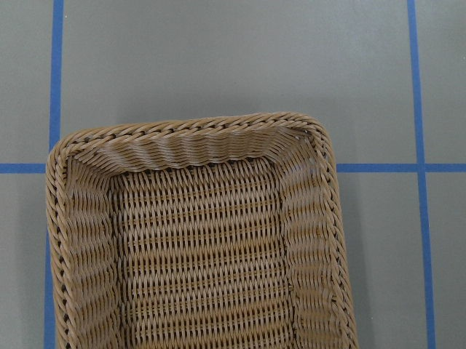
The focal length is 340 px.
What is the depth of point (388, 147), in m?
0.390
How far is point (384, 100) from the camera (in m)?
0.395
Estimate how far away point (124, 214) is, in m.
0.335
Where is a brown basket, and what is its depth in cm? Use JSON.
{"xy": [196, 232], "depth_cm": 34.2}
